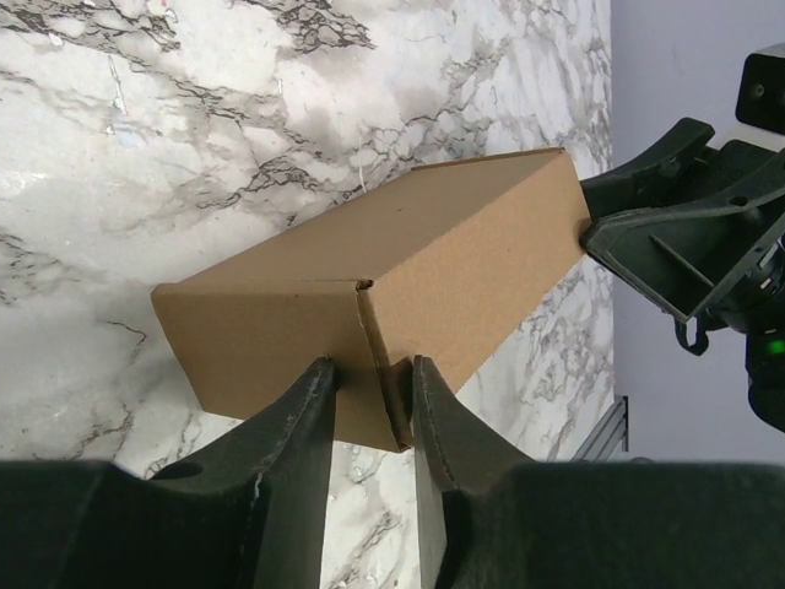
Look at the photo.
What lateral correction lines the TCP up with the cardboard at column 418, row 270? Answer in cm. Digits only. Use signs: + is left.
-1.4
gripper pushed 1 cm where it points... still short of the cardboard?
yes
